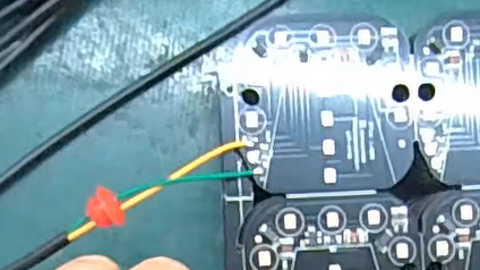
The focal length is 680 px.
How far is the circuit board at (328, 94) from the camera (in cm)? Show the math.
Edge pixels: (223, 93), (411, 93)
Real size ≈ 5.6 cm
Size in pixels = 411 − 223 = 188 px
Distance = focal length × real size ÷ size in pixels = 680 × 5.6 ÷ 188 = 20.3 cm
